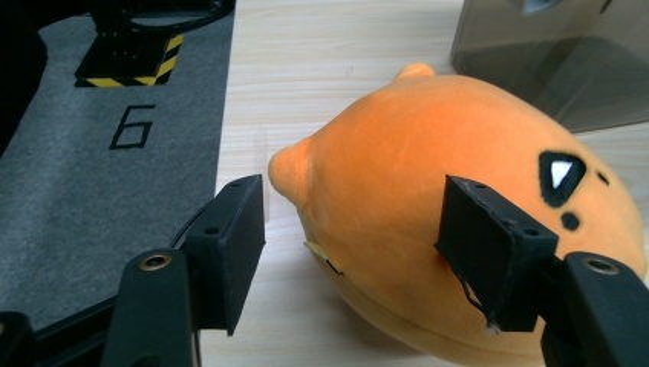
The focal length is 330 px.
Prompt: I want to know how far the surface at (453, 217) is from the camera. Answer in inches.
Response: Approx. 3.6 inches.

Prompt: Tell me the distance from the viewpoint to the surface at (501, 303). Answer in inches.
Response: Approx. 2.8 inches.

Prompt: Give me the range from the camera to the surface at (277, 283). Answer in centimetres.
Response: Approx. 19.6 centimetres.

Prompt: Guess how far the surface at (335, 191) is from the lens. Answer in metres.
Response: Approx. 0.129 metres.

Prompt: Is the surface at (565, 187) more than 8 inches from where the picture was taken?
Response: No.

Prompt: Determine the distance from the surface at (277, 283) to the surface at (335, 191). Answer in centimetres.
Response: Approx. 9.3 centimetres.

